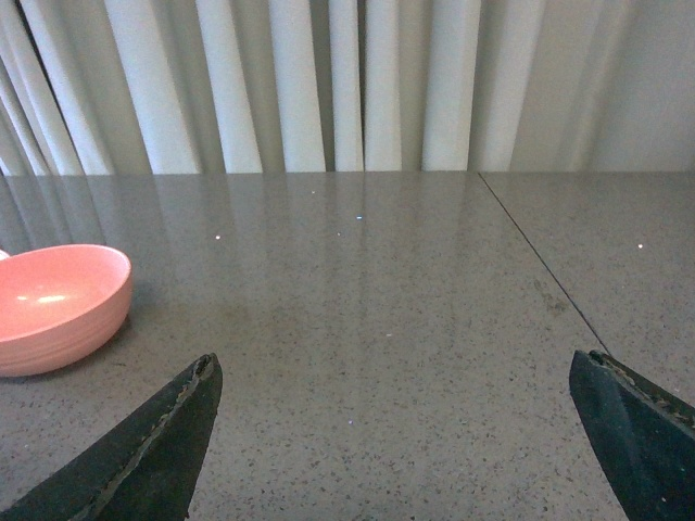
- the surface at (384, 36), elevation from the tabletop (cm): 20.0
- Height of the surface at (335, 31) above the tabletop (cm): 20.7
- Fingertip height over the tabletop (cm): 15.7
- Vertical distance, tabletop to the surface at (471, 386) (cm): 0.0
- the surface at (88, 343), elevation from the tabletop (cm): 2.6
